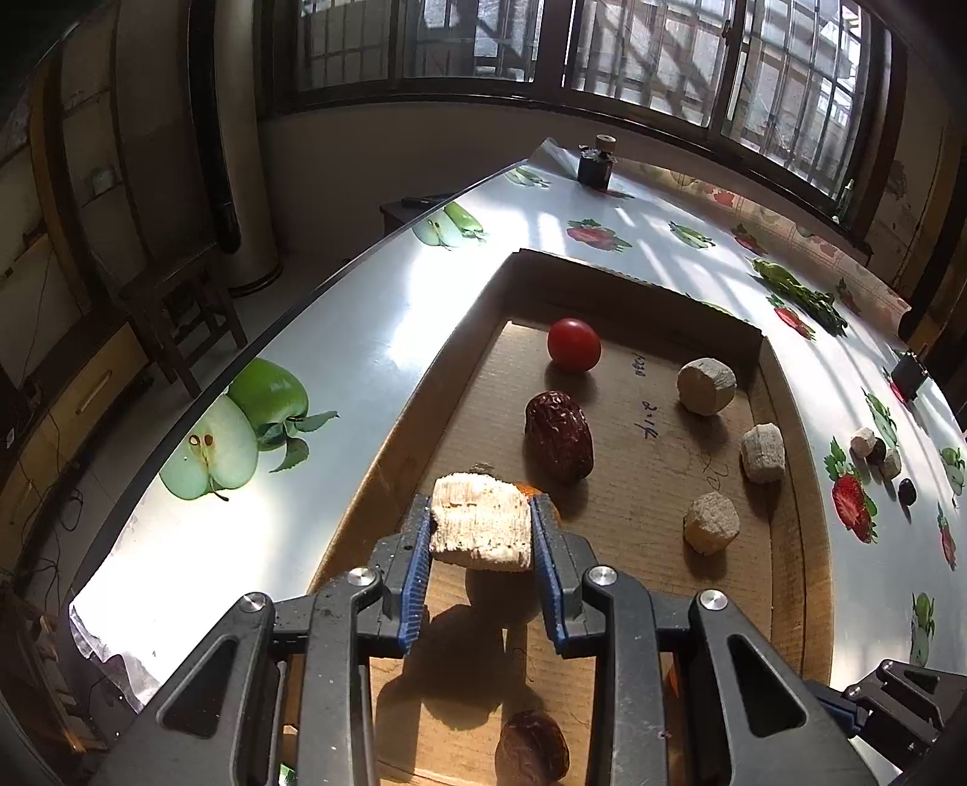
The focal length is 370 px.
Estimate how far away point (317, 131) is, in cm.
116.2
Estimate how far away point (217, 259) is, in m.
1.020
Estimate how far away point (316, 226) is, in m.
1.527
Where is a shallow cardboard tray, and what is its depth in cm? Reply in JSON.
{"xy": [634, 289], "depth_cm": 23.7}
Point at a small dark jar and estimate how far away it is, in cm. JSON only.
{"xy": [594, 162], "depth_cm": 49.6}
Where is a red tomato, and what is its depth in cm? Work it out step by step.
Position in the image: (573, 344)
Opposite edges: (574, 318), (574, 373)
Size in the image = 373 - 318 = 55 px
Physical size ≈ 3.2 cm
Depth = focal length · physical size / size in the image = 370 · 3.2 / 55 = 21.5 cm
